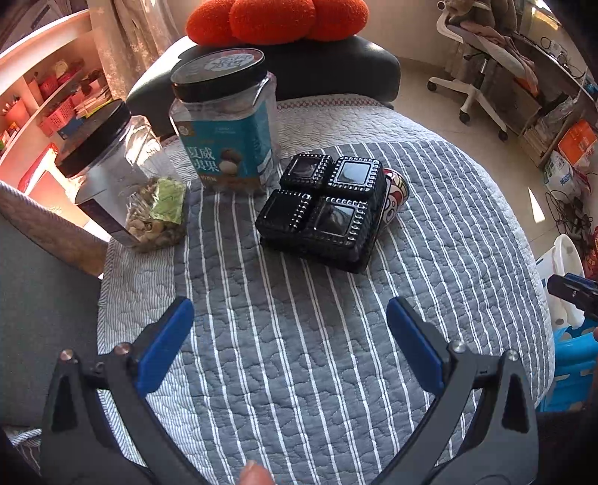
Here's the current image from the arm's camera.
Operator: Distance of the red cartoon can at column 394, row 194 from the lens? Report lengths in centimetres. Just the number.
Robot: 22.2
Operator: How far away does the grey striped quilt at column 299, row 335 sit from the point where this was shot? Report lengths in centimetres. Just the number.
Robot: 20.4
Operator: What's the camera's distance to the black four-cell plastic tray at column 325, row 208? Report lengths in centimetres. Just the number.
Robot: 19.6
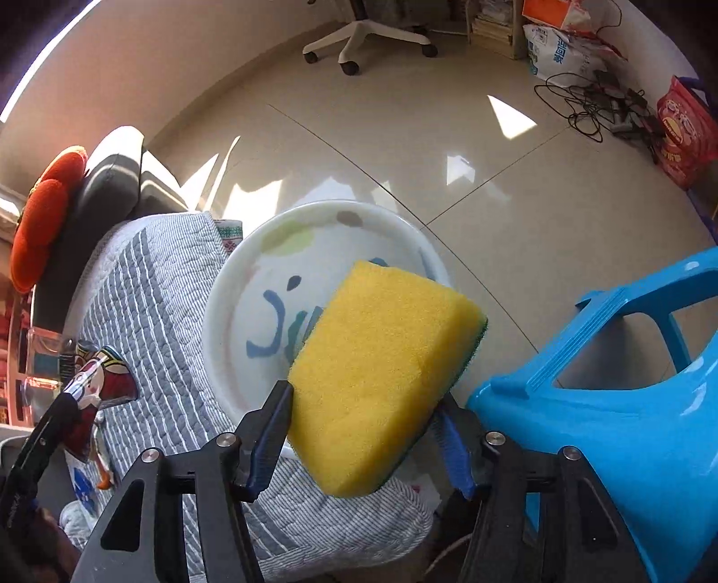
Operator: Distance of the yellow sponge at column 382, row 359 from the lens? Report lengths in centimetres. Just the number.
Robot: 9.7
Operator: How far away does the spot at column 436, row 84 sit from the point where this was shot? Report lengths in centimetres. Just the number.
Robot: 61.9
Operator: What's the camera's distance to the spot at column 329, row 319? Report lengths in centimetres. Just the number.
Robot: 12.0
